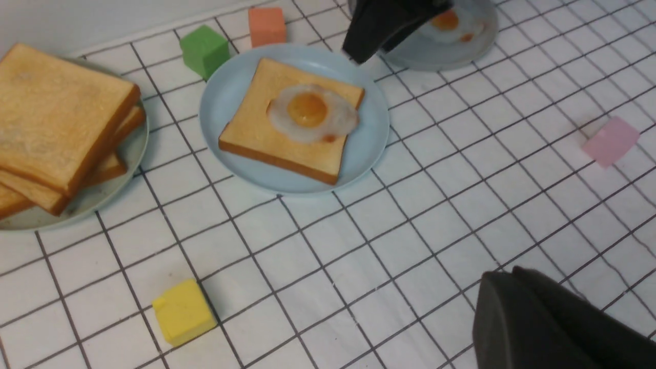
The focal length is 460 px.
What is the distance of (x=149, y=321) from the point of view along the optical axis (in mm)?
375

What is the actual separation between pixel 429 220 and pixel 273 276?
0.529 ft

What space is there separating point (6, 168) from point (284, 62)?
0.286 meters

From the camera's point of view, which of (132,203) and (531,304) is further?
(132,203)

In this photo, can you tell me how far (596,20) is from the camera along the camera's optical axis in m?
0.656

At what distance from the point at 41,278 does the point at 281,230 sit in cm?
20.1

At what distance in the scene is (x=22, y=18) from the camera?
45.1cm

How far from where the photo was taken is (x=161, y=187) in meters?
0.438

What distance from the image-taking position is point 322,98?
465 millimetres

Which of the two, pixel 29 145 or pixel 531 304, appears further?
pixel 29 145

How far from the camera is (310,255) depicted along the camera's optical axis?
0.421 meters

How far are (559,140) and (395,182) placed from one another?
0.208m

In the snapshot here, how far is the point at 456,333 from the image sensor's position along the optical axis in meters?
0.399

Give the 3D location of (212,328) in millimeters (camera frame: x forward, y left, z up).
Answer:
(378, 96, -113)

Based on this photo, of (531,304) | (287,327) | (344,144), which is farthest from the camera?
(344,144)

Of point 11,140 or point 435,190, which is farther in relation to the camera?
point 435,190

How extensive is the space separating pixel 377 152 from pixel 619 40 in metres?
0.417

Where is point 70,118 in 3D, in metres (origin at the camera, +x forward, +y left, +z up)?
(0.406, 0.227, 0.063)

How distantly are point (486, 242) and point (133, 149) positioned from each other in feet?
1.155

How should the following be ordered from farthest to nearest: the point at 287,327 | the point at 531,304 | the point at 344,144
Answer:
the point at 344,144 → the point at 287,327 → the point at 531,304

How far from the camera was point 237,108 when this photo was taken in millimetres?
495

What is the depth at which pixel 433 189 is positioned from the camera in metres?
0.475

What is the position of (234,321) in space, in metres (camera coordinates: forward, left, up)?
(0.383, 0.079, -0.108)
